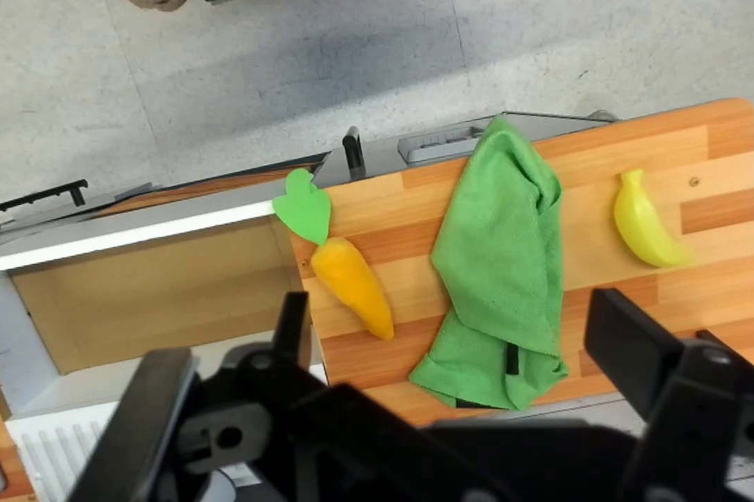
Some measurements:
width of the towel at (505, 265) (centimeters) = 12
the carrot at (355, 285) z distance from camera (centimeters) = 44
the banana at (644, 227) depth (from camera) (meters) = 0.42
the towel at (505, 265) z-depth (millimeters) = 444
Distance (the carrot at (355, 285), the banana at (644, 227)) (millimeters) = 245
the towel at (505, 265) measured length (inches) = 10
